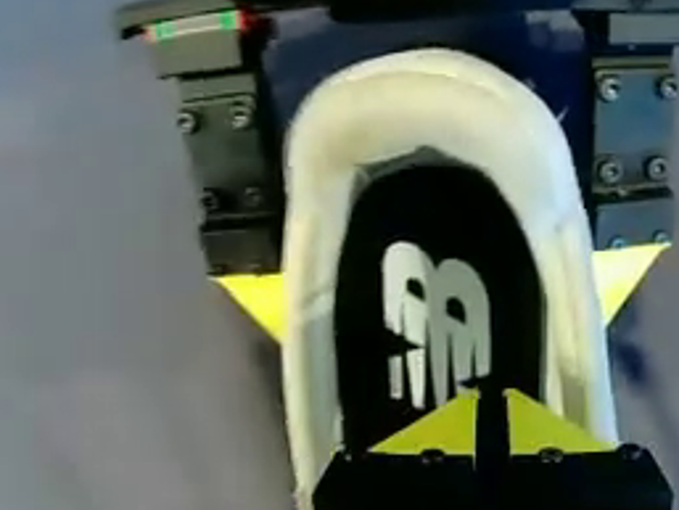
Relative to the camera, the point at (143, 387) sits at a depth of 8.4 inches.
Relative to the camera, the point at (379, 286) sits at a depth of 6.1 inches.
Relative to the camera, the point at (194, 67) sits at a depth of 4.7 inches.
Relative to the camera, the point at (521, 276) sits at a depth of 5.8 inches.
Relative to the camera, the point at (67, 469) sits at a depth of 8.8 inches.
